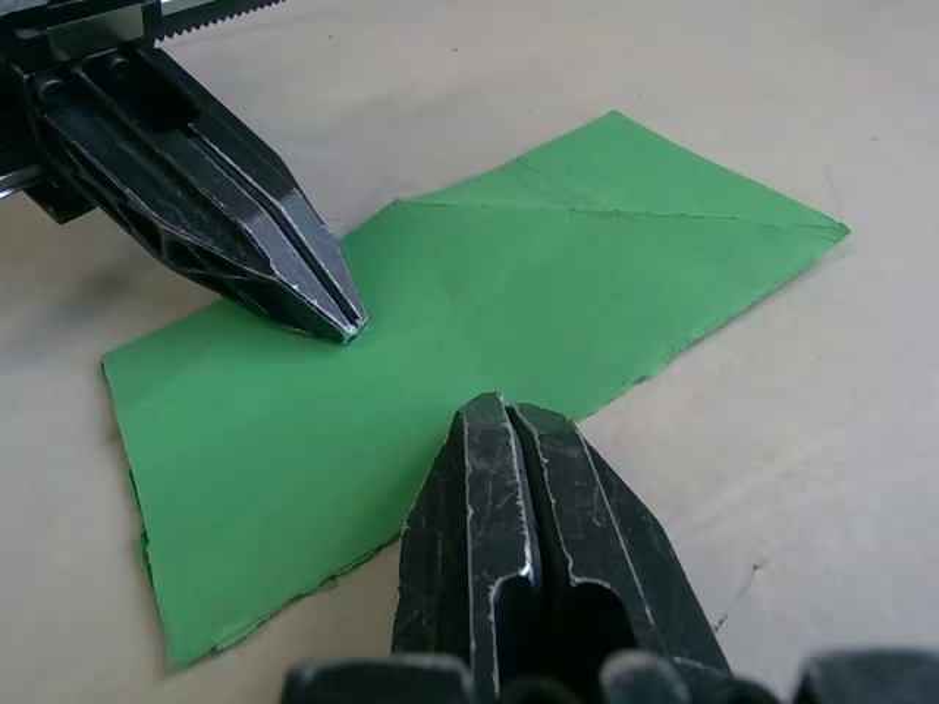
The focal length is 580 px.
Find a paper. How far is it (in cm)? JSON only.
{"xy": [546, 282], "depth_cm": 12.8}
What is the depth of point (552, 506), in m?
0.07
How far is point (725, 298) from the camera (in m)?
0.12
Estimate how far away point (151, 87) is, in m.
0.12
